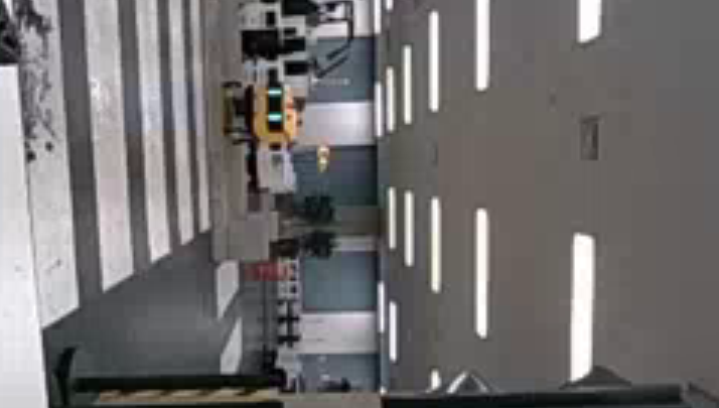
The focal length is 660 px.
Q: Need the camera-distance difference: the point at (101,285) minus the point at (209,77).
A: -3.52 m.
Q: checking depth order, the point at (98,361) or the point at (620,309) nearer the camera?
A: The point at (98,361).
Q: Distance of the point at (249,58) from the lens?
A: 9.01 m.
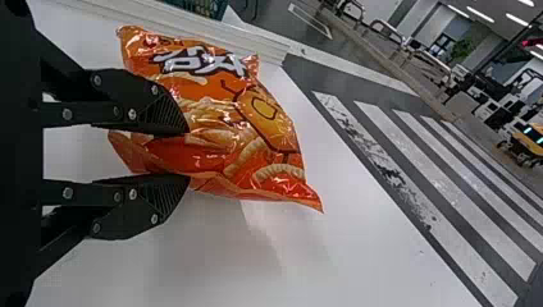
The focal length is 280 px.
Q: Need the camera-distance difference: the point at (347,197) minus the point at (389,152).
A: -2.31 m.
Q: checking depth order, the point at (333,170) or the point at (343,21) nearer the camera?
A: The point at (333,170).
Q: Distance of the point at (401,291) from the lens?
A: 0.29 m.
